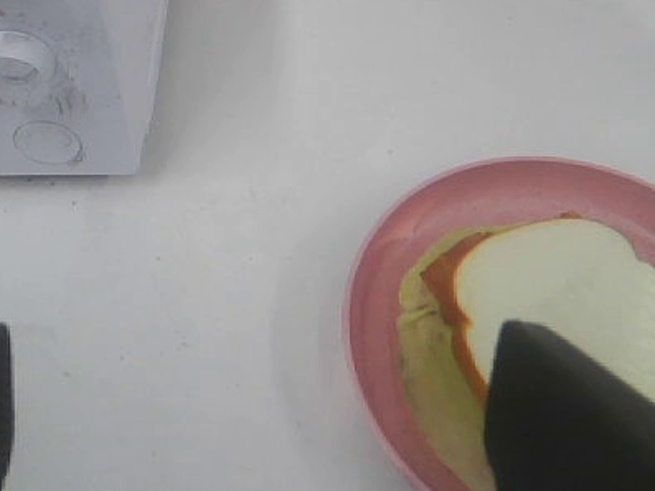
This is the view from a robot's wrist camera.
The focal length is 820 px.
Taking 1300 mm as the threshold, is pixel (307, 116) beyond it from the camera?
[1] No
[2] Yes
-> 1
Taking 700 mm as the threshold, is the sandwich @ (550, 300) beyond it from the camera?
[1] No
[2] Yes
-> 1
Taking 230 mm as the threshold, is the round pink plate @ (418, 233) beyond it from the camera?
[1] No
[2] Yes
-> 2
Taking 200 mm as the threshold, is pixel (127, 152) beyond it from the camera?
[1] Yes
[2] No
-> 1
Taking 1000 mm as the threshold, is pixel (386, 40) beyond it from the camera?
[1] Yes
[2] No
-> 2
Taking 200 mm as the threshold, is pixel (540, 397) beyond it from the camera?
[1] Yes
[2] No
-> 2
